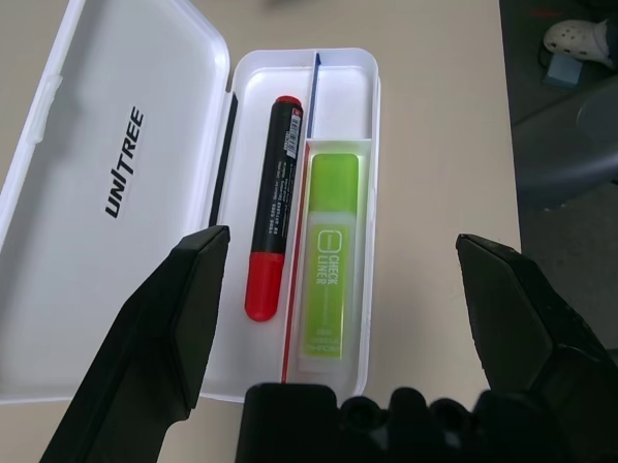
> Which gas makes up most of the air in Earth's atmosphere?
Nitrogen
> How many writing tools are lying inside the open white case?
Two
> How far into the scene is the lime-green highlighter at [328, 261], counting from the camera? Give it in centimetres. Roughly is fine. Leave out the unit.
20
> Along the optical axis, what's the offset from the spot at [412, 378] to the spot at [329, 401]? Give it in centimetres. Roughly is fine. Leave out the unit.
-13
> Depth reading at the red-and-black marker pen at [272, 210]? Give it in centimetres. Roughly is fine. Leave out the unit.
21
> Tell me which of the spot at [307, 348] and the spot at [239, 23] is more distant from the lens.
spot at [239, 23]
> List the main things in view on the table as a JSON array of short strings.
["open white case", "red and black marker", "green highlighter"]
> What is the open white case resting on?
A beige tabletop
